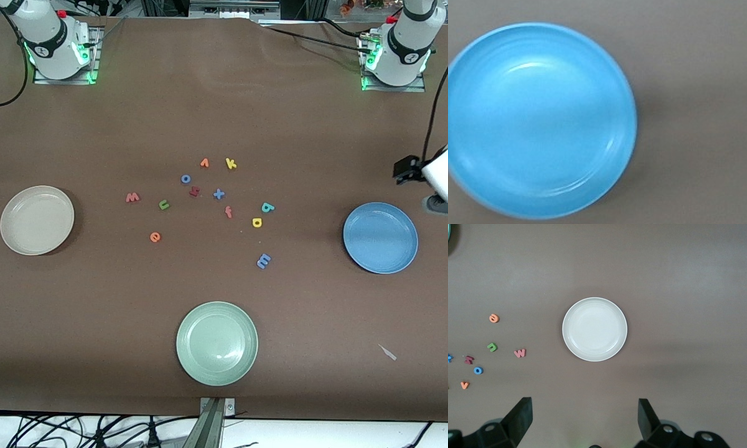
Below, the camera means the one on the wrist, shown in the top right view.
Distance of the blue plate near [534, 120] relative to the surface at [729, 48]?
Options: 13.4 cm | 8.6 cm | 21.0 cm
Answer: 21.0 cm
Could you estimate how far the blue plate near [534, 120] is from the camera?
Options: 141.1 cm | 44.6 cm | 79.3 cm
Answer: 44.6 cm
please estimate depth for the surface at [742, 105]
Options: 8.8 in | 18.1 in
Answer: 18.1 in
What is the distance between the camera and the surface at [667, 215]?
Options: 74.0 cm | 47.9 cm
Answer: 47.9 cm
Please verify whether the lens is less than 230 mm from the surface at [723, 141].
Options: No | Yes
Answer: No
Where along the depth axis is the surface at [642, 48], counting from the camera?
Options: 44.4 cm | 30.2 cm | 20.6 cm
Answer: 44.4 cm
